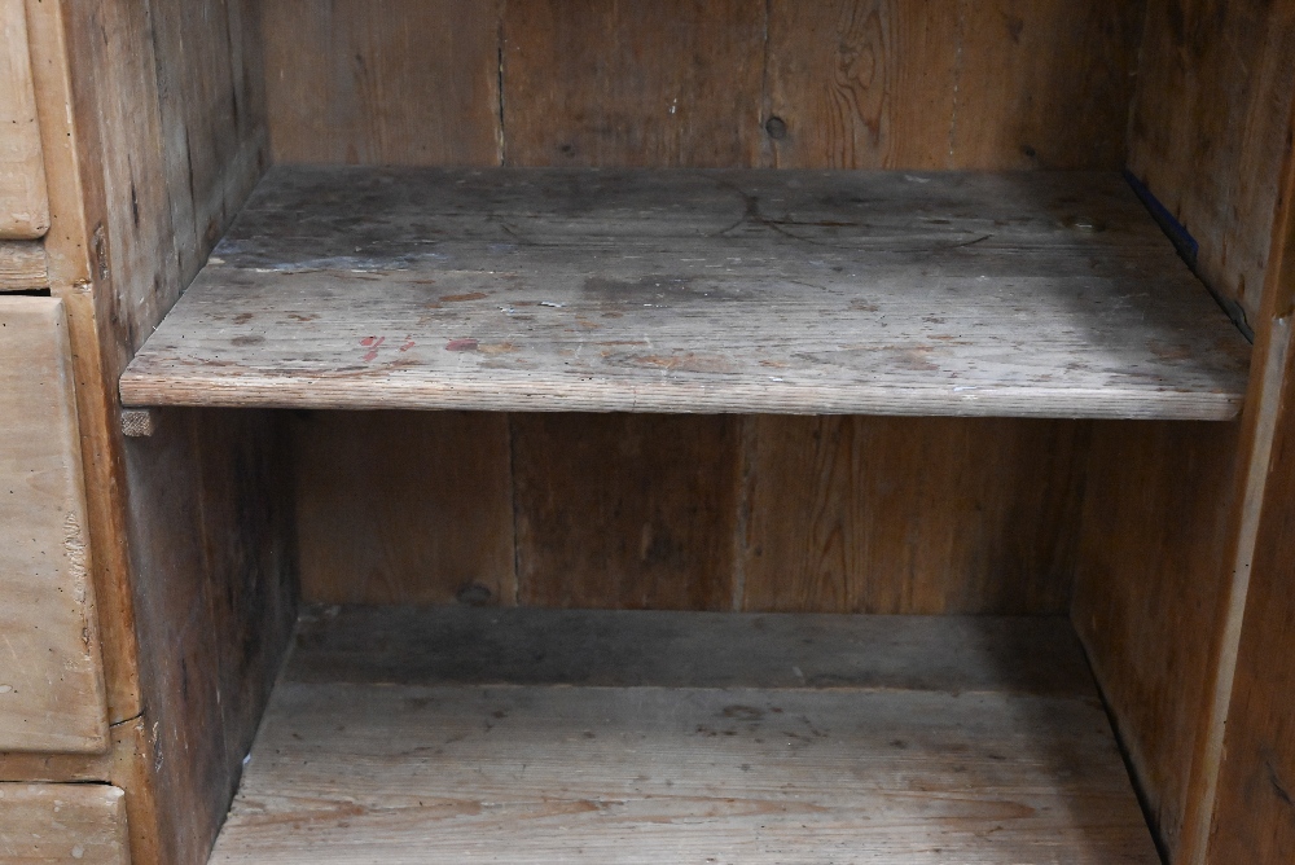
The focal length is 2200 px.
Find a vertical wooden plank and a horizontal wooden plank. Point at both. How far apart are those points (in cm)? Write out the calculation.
Vertical wooden plank: pixel (91, 408), depth ≈ 143.0 cm
Horizontal wooden plank: pixel (696, 299), depth ≈ 156.8 cm
Offset across the image ≈ 40.5 cm
Depth offset = 156.8 - 143.0 = 13.8 cm
Straight-line distance = sqrt(offset across the image^2 + depth offset^2) = sqrt(40.5^2 + 13.8^2) = 42.8 cm
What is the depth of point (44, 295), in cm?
141.1
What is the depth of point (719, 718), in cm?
181.5
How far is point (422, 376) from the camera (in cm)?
144.8
